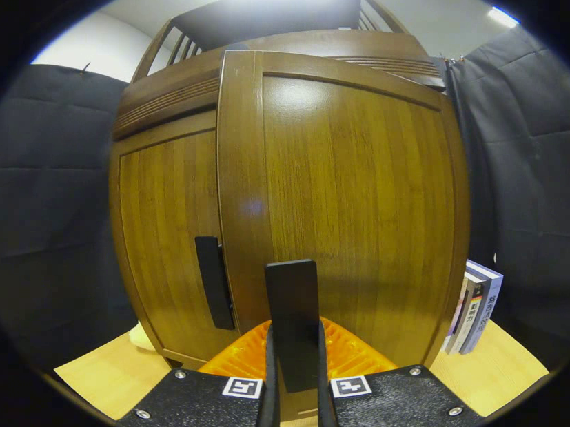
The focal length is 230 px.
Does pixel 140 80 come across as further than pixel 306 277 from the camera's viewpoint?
Yes

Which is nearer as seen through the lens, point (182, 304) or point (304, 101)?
point (304, 101)

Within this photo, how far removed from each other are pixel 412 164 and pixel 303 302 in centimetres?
16.0

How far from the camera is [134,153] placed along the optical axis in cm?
28.7

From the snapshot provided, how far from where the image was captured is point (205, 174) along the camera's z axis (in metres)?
0.266

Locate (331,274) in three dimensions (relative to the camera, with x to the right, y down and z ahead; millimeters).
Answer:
(36, 53, 162)

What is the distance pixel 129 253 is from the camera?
0.304 m

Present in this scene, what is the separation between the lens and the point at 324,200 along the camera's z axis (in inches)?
6.31

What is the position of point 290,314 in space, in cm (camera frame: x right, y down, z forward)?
(0.3, 6.7, 11.8)

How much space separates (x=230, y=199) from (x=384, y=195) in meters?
0.121

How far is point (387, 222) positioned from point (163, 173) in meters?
0.290

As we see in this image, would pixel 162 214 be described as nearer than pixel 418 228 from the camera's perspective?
No

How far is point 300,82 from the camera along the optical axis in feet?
0.497

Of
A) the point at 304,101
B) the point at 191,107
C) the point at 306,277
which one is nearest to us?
the point at 306,277

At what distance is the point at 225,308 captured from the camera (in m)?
0.242

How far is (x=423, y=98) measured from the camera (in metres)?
0.169

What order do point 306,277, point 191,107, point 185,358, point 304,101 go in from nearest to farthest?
point 306,277 → point 304,101 → point 191,107 → point 185,358

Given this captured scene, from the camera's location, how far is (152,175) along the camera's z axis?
28.2 cm

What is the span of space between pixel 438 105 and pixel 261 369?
29.7cm

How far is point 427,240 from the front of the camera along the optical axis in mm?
176

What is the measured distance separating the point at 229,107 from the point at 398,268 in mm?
205

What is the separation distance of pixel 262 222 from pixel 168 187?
0.201 meters

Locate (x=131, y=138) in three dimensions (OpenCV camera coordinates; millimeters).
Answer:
(-259, -144, 287)
